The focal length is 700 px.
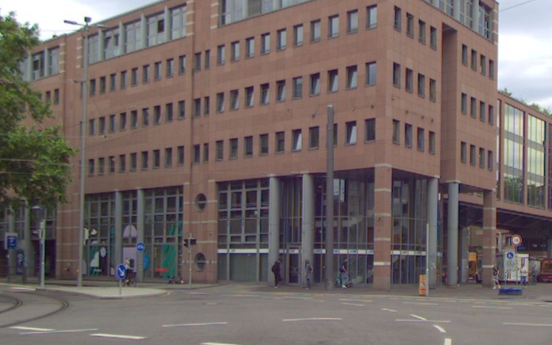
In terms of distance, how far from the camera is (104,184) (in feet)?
187

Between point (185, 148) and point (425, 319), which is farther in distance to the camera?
point (185, 148)

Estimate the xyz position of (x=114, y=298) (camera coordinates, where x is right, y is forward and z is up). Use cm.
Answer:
(-538, 2345, -407)

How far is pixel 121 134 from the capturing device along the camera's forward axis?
5619 centimetres

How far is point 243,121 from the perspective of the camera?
1856 inches

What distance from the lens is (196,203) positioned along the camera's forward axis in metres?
50.1

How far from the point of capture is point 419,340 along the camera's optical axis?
468 inches

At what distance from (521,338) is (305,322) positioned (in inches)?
172

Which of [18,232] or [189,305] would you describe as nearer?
[189,305]

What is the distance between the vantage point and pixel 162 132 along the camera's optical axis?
52.7 metres

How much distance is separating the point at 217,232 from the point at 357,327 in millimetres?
35860

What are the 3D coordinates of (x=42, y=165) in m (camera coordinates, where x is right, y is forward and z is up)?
(-13.91, 43.48, 0.35)

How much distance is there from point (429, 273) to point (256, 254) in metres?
11.3

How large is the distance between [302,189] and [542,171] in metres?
39.6

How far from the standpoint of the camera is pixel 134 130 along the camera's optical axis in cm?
5497

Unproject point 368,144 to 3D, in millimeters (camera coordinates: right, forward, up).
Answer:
(5354, 40074, 1522)

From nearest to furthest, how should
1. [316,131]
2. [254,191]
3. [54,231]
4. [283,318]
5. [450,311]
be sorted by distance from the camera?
[283,318] → [450,311] → [316,131] → [254,191] → [54,231]

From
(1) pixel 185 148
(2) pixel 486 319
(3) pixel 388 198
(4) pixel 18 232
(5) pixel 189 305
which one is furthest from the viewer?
(4) pixel 18 232

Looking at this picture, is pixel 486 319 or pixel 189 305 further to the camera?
pixel 189 305

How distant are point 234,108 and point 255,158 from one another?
3.93m

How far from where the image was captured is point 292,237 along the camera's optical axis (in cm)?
4502

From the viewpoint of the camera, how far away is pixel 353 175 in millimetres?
43503

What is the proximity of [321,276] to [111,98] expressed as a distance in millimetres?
24081
